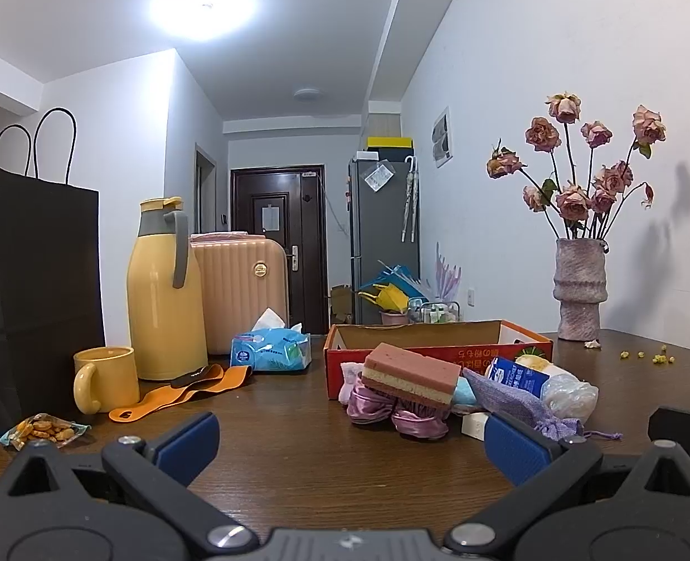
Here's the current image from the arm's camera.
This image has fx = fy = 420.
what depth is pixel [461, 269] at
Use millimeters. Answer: 2406 millimeters
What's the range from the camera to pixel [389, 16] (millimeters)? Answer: 2523 millimeters
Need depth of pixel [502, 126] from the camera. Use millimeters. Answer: 1707 millimeters
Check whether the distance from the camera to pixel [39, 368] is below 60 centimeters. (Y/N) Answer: Y
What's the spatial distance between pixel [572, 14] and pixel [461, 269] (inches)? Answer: 63.8 inches
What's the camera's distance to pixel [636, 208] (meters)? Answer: 0.888 meters
